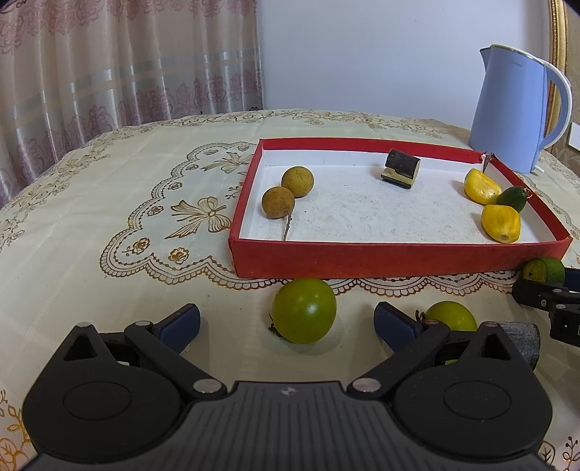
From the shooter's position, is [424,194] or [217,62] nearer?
[424,194]

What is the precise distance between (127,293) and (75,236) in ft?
0.425

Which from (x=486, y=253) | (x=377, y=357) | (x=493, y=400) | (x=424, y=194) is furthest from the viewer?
(x=424, y=194)

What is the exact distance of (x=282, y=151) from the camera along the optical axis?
0.306 m

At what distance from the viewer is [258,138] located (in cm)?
40.5

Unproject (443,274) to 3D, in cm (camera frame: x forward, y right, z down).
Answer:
(17.3, 11.2, 2.4)

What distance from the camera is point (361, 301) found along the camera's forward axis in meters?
0.165

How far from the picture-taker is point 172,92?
2.654ft

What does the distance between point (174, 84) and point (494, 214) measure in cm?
101.1

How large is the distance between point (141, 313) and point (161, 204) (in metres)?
0.140

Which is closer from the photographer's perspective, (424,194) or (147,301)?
(147,301)

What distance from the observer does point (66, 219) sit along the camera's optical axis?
0.248m

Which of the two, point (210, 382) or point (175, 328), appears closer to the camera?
point (210, 382)

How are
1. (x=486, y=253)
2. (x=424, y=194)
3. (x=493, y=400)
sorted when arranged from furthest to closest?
(x=424, y=194), (x=486, y=253), (x=493, y=400)

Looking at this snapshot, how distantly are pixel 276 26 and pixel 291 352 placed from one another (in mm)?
1331

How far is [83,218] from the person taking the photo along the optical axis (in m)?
0.248

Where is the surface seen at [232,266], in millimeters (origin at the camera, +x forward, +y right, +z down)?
(189, -39, 18)

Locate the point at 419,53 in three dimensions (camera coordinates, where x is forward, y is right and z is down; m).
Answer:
(0.837, 0.551, -0.787)

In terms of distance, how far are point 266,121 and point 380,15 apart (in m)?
0.888

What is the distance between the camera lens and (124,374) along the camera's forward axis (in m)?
0.058

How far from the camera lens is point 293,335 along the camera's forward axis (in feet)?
0.432

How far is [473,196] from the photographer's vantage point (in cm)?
25.1

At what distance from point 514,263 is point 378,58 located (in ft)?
3.653
